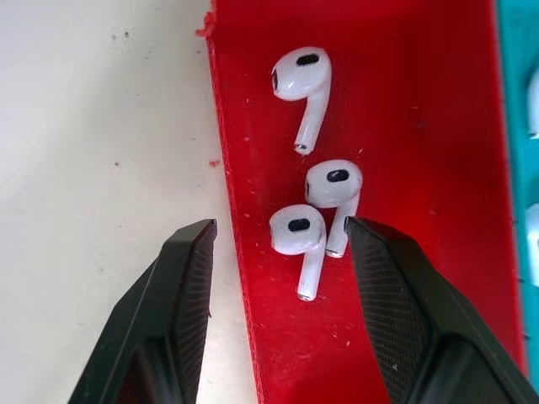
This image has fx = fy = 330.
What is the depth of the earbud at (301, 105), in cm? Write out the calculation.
Physical size ≈ 3.5 cm
Endpoints: (301, 48), (301, 154)
Apparent size = 154 - 48 = 106 px
Depth = focal length × physical size / apparent size = 330 × 3.5 / 106 = 10.9 cm
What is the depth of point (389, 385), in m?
0.073
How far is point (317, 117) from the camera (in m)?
0.115
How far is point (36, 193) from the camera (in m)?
0.124
